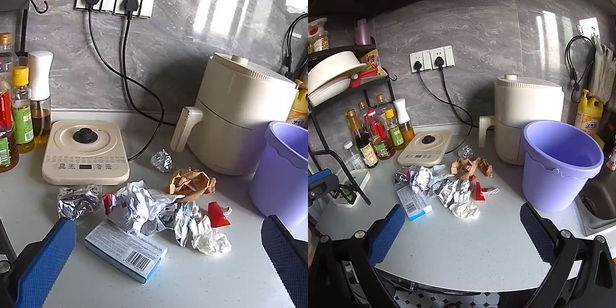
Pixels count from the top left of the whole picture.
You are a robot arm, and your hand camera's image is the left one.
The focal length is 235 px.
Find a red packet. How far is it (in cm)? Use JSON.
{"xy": [218, 214], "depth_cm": 39.4}
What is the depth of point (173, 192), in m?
0.415
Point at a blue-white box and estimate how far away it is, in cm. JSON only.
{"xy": [125, 249], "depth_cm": 30.2}
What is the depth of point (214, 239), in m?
0.369
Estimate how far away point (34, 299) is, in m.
0.065
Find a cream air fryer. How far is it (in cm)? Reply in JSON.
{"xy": [237, 114], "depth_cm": 46.2}
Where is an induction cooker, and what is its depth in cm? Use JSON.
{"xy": [86, 153], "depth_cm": 45.6}
